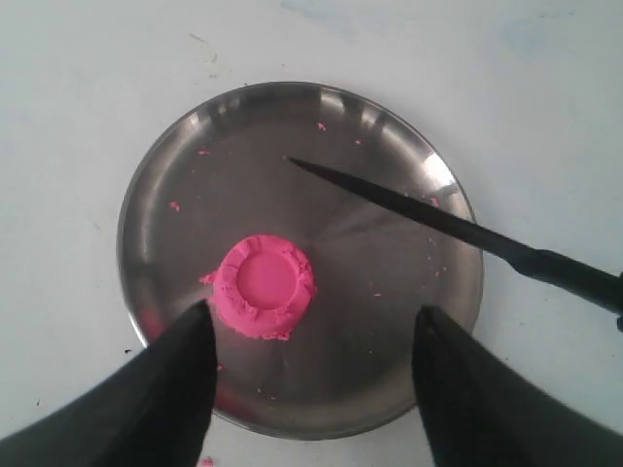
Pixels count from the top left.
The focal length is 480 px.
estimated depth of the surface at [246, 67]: 410mm
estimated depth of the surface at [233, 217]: 349mm
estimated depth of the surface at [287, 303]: 307mm
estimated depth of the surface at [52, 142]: 349mm
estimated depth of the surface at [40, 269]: 311mm
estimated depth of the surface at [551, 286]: 384mm
